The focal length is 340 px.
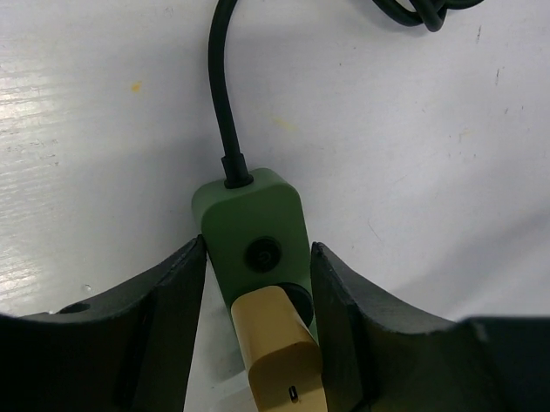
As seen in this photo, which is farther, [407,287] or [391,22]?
[407,287]

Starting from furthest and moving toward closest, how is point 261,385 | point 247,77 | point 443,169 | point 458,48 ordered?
point 443,169 > point 458,48 > point 247,77 > point 261,385

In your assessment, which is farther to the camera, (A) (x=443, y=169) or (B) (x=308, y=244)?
(A) (x=443, y=169)

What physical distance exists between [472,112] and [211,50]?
188 mm

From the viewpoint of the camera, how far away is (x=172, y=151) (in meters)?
0.153

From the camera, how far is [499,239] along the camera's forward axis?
291 mm

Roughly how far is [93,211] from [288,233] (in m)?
0.084

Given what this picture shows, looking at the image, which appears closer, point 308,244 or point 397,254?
point 308,244

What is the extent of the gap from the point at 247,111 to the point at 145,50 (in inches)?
1.99

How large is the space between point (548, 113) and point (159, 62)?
303 millimetres

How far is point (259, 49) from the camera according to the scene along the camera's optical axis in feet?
0.521

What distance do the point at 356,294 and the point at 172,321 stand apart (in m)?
0.051

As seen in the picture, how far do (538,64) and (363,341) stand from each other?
29.3 centimetres

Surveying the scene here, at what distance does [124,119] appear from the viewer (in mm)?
141

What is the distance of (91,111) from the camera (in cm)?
13.6

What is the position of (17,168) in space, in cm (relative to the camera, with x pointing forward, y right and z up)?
(12.9, -9.9, 1.4)

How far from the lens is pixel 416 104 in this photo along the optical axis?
21.0cm

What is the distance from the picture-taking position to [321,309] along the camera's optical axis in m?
0.112

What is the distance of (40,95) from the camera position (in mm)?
127

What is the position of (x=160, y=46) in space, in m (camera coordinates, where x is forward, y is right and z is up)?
(0.140, -0.047, 0.066)

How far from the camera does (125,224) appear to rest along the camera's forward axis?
0.152 metres

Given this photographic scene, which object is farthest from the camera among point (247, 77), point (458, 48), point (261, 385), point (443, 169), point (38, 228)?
point (443, 169)

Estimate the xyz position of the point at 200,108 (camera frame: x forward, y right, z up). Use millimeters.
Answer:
(154, -34, 44)
